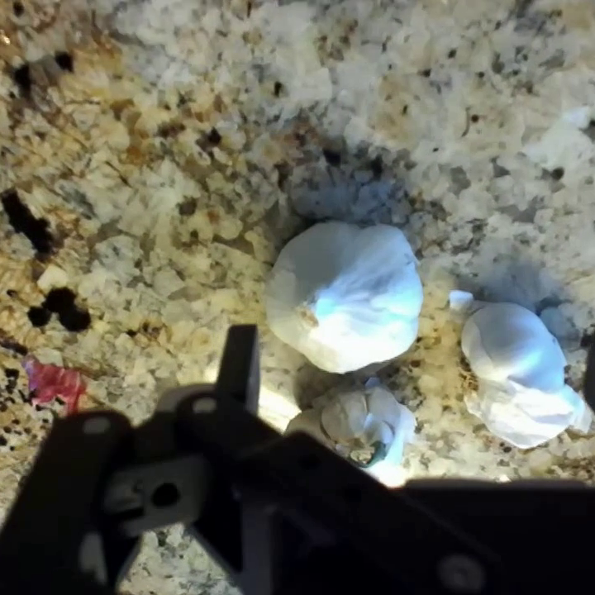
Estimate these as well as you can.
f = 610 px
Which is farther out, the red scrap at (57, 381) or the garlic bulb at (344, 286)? the red scrap
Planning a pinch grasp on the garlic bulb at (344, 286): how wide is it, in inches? 2.3in
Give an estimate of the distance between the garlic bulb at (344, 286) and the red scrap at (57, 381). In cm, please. 15.5cm
